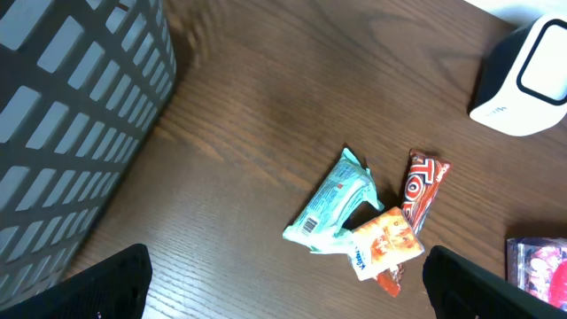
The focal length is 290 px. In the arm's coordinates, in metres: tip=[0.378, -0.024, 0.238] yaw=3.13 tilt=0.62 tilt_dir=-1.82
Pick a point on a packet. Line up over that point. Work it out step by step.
Packet: pixel (347, 189)
Spot straight below the gripper: (249, 218)
Gap right in the image ≈ 0.105 m
Gap up in the image ≈ 0.034 m
Image right, in the arm's axes = (cos(yaw), sin(yaw)) = (cos(3.13), sin(3.13)) = (-1.000, 0.012)
Image up, in the arm's axes = (-sin(yaw), cos(yaw)) = (-0.012, -1.000)
Move = gap right · image right + gap up · image up = 0.105 · (-1.000, 0.012) + 0.034 · (-0.012, -1.000) = (-0.105, -0.033) m
Target = tip + move = (0.378, -0.024) + (-0.105, -0.033) = (0.273, -0.057) m
Distance to move = √((-0.105)² + (-0.033)²) = 0.110 m
Lined up before the move (within 0.02 m)? 0.110 ≥ 0.02, so no
